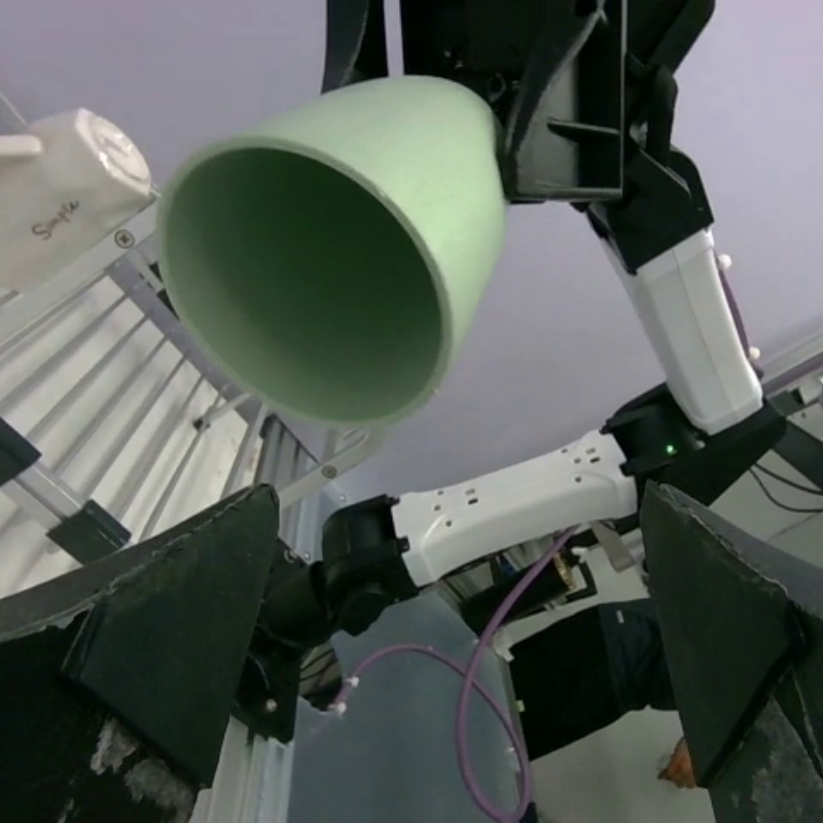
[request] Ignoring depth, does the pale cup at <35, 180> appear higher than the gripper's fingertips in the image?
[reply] yes
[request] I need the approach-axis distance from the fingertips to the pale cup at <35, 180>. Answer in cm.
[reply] 29.5 centimetres
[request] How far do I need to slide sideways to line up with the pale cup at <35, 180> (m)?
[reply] 0.265 metres to the left
